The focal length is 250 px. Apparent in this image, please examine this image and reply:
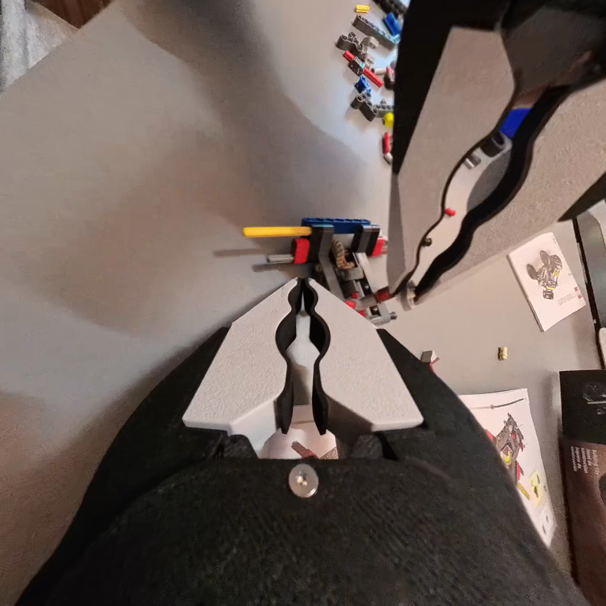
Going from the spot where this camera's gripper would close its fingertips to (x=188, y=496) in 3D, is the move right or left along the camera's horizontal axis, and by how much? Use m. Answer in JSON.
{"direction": "left", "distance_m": 0.021}

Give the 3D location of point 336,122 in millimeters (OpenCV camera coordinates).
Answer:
(29, -154, 218)

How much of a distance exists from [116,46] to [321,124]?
137mm

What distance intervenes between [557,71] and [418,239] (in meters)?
0.068

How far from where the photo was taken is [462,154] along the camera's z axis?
9.1 cm

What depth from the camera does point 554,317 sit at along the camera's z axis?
29.3 centimetres

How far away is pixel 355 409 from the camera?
0.219 ft

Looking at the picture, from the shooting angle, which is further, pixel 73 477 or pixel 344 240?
pixel 344 240

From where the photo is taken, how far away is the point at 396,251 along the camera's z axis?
123 millimetres

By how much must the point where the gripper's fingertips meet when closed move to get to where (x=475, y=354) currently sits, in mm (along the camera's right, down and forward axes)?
(147, 59, 64)

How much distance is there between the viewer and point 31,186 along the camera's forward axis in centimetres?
11.3

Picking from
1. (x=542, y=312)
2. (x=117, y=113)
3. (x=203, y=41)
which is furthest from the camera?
(x=542, y=312)

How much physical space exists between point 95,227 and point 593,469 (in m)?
0.388

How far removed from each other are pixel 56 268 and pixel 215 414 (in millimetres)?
104

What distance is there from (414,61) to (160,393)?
128mm

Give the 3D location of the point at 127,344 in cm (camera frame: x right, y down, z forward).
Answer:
(-7.8, 1.8, 11.3)

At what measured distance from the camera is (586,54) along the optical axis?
8.5 cm

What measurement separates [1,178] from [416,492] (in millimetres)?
185

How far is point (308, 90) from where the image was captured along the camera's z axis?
0.212m

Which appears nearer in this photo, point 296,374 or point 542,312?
point 296,374

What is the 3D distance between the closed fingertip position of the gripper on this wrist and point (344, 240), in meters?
0.050

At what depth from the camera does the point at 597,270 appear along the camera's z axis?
403 millimetres

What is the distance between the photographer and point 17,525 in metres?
0.086

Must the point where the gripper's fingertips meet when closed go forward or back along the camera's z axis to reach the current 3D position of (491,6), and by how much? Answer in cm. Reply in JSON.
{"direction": "back", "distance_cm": 8.2}

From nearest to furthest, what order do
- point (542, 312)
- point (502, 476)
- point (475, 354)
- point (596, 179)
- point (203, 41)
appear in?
point (502, 476), point (596, 179), point (203, 41), point (475, 354), point (542, 312)

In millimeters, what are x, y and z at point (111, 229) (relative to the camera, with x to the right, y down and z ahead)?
(-92, -35, 122)

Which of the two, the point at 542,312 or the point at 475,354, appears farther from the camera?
the point at 542,312
